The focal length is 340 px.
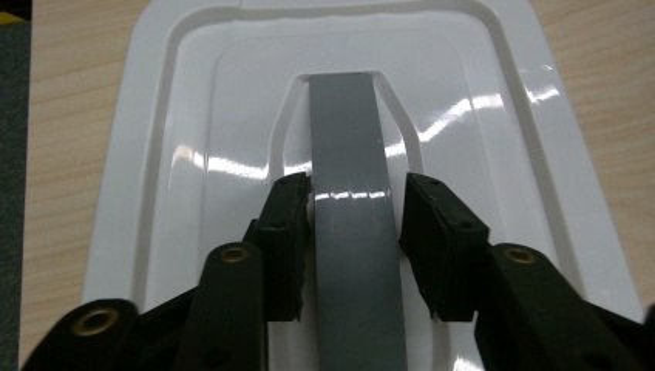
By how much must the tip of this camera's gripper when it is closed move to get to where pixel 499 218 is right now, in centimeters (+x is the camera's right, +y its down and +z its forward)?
(5.3, 0.5, 0.8)

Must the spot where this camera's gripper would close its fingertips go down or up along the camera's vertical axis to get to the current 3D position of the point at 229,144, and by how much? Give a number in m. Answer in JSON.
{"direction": "up", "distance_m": 0.021}

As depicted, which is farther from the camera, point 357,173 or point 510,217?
point 510,217

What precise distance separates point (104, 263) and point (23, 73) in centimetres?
118.5

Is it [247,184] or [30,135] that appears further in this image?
[30,135]

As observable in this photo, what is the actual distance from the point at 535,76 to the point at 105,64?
182 millimetres

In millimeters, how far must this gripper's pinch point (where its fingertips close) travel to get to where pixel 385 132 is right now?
27

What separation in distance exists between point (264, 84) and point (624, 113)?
14.5 cm

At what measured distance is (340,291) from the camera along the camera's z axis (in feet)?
0.278

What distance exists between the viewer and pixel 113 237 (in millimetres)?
112

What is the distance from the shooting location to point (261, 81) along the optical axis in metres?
0.131

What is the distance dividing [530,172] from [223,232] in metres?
0.112

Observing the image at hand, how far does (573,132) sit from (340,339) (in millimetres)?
115

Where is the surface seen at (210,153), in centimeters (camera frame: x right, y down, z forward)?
(-4.0, -1.1, 11.4)

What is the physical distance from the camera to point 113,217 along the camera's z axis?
11.6 cm

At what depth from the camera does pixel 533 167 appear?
0.125 m

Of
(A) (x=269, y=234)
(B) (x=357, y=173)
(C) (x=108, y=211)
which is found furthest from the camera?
(C) (x=108, y=211)

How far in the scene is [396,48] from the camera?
0.141m

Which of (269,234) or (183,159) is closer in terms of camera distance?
(269,234)

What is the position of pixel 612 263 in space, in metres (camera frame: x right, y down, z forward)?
(0.096, 0.026, 0.112)

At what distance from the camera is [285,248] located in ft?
0.236

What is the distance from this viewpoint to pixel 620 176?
0.128 metres

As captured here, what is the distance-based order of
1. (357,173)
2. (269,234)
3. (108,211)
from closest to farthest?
(269,234) → (357,173) → (108,211)

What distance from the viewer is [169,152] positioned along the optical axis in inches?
5.03

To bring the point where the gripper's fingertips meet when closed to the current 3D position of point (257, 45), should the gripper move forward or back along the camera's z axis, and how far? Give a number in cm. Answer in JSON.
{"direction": "forward", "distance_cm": 3.0}

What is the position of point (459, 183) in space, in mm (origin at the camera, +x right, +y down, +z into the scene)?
(46, -1, 118)

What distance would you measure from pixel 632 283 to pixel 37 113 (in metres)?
0.236
